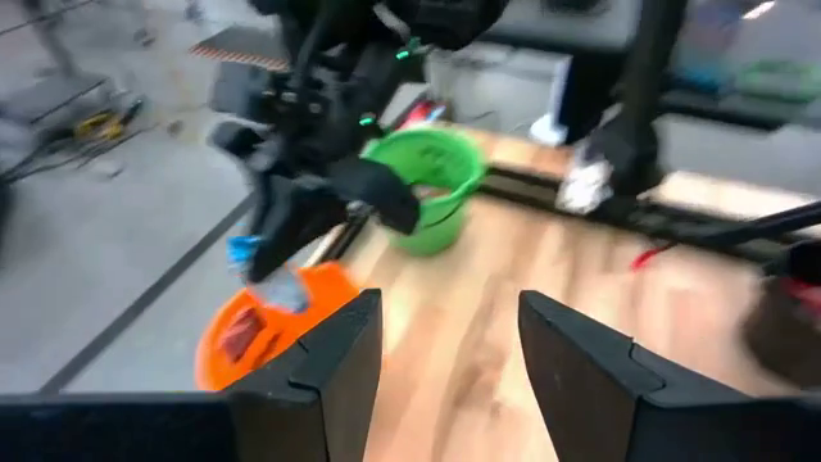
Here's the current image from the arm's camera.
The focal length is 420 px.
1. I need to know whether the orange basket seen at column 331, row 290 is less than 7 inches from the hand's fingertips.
No.
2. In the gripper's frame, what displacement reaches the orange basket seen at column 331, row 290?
Left by 4.0 inches; down by 6.1 inches; forward by 12.1 inches.
